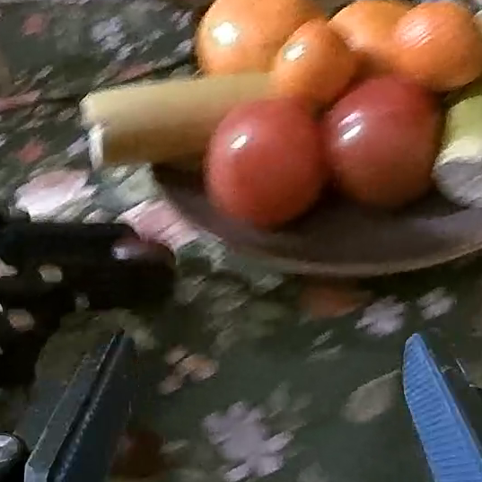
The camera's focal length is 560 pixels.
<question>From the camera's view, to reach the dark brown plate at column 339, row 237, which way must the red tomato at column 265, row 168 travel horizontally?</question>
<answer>right</answer>
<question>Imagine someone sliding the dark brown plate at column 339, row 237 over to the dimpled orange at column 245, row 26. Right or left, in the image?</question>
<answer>left</answer>
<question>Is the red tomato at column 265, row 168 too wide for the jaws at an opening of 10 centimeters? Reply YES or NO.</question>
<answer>NO</answer>
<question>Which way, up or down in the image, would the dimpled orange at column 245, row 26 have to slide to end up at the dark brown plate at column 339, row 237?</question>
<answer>down</answer>
